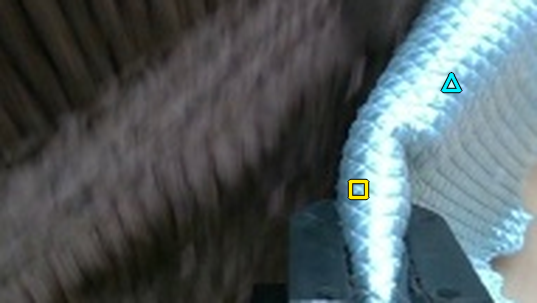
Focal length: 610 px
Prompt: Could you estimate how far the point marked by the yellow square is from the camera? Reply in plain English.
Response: Looks like 9.5 cm.

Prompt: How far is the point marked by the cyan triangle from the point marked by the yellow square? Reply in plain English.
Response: Roughly 2.5 cm in a straight line.

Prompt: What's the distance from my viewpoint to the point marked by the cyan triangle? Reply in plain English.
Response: The point marked by the cyan triangle sits about 10.3 cm away.

